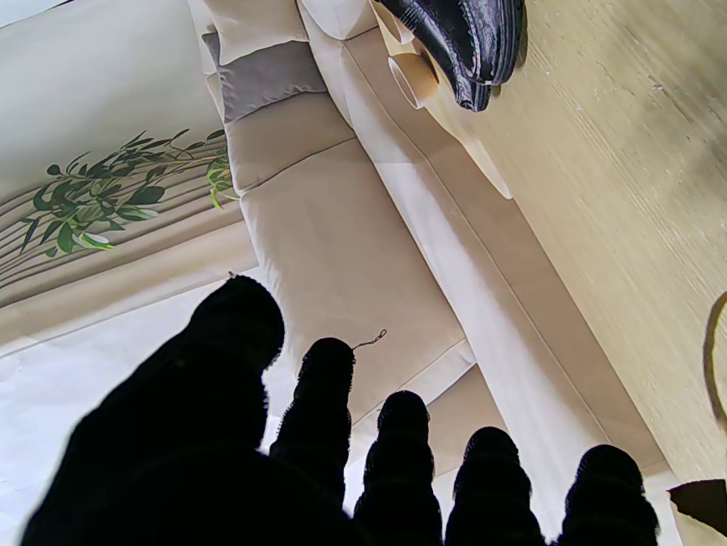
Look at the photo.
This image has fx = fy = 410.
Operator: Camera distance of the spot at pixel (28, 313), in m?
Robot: 0.537 meters or so.
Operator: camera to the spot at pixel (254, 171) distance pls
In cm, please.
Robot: About 60.6 centimeters.
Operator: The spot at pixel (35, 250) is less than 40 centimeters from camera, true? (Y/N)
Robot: N
